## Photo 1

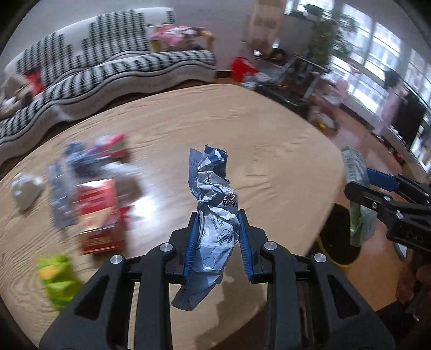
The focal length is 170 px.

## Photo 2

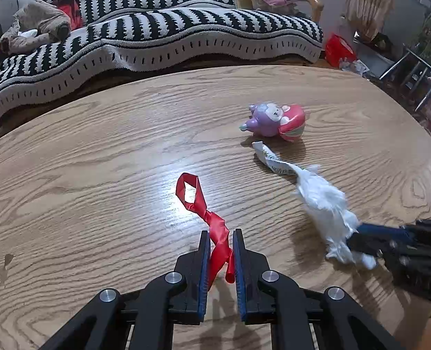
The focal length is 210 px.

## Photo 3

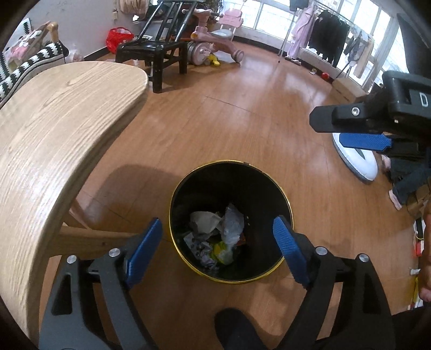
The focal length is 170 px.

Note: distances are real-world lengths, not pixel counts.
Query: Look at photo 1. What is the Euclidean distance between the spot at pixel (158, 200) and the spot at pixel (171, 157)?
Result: about 8.8 centimeters
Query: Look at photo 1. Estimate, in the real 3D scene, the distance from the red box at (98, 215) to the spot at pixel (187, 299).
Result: about 14.5 centimeters
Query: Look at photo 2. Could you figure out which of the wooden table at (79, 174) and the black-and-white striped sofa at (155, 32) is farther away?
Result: the black-and-white striped sofa
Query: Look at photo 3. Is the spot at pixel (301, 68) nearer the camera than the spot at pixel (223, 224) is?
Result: no
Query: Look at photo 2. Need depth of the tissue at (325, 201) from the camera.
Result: about 15.5 centimeters
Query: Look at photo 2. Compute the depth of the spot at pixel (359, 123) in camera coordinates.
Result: about 31.7 centimeters
